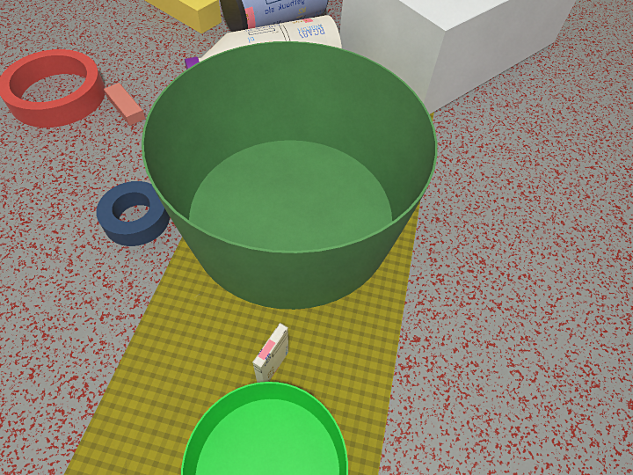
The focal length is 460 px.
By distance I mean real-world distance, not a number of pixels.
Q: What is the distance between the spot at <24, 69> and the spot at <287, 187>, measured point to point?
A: 321 mm.
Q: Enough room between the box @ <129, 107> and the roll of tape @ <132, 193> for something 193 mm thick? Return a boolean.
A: False
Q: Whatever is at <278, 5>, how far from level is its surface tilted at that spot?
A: 73°.
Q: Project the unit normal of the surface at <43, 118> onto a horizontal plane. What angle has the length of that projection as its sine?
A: 90°.
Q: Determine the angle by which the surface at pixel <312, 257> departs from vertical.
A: 4°.
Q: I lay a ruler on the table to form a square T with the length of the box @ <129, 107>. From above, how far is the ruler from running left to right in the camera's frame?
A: 43°.
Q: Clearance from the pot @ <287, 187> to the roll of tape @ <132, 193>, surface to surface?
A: 16 mm.
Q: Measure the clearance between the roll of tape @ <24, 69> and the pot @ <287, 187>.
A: 156 mm.
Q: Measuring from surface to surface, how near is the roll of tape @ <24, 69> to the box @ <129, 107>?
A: 4 mm.
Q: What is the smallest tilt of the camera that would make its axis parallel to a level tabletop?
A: 57°.
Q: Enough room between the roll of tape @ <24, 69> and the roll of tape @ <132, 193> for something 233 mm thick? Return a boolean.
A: False
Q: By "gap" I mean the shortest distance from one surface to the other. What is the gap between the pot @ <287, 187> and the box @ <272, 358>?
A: 26 mm.
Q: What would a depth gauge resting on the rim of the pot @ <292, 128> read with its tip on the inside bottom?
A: 103 mm.
